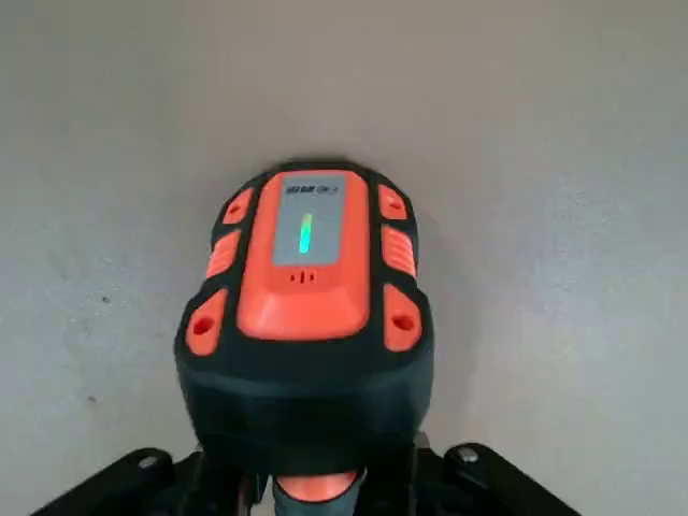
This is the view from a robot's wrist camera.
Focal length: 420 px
(1) please estimate depth for the barcode scanner at (305, 312)
Solution: 0.105 m.
(2) Find the real distance, not the image one, between pixel (34, 369) and the barcode scanner at (305, 312).
Solution: 0.166 m.
(3) Is pixel (607, 34) located more distant from the camera compared to pixel (614, 338)? (yes/no)
Solution: No.
(4) Please tell me the depth of pixel (476, 362) as seen from the camera.
Solution: 0.184 m.
(5) Q: distance between pixel (339, 267) and pixel (313, 18)?
Solution: 0.093 m.
(6) Estimate how far from the lens pixel (569, 177) is.
Solution: 0.160 m.
